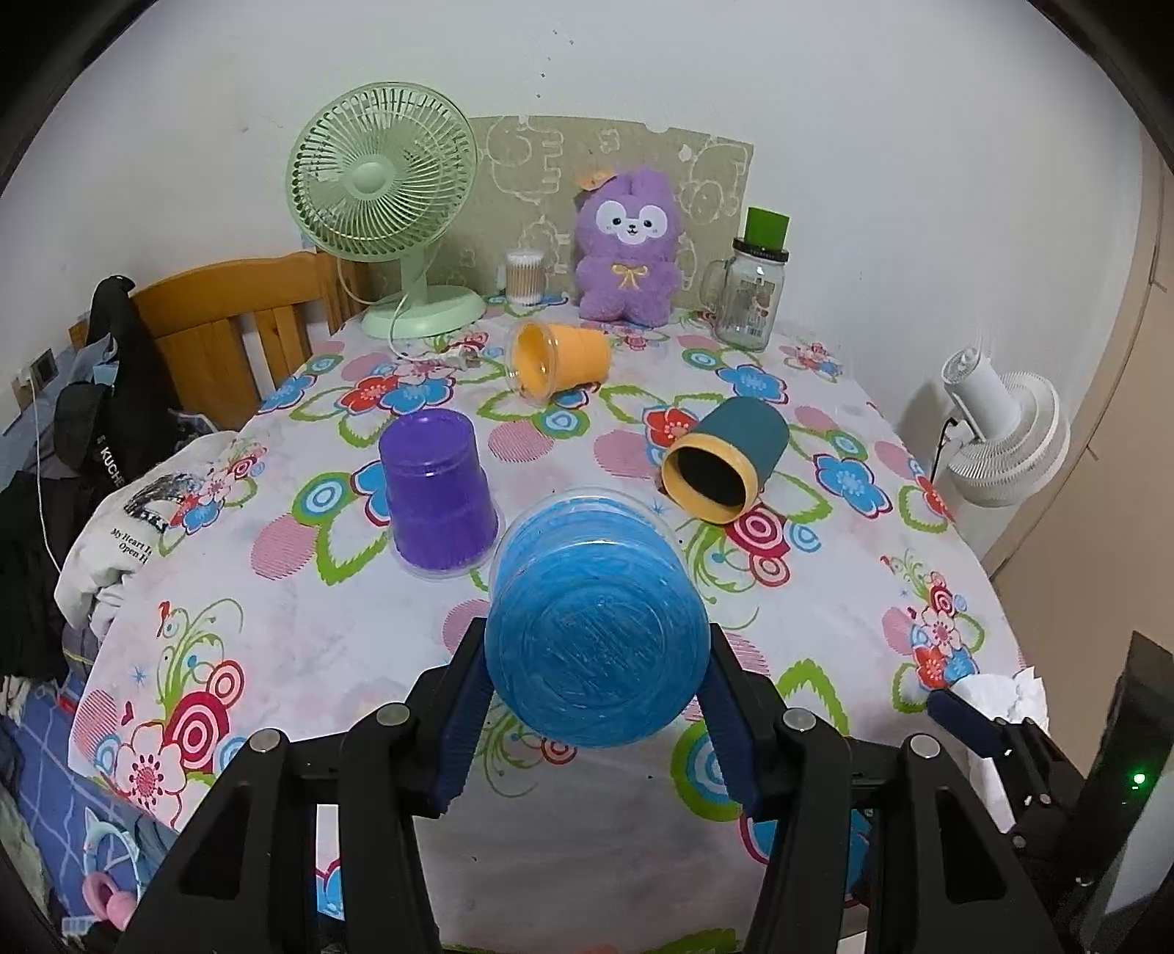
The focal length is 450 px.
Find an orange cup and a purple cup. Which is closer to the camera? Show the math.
Orange cup: pixel (552, 359), depth ≈ 35.7 cm
Purple cup: pixel (438, 488), depth ≈ 22.4 cm
Depths: 22.4 < 35.7
Answer: purple cup
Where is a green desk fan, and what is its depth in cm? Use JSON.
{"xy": [381, 173], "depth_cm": 32.2}
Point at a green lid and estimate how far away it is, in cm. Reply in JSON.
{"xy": [764, 227], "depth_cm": 43.5}
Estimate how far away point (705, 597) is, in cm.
26.4
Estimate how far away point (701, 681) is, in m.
0.10
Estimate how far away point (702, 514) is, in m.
0.31
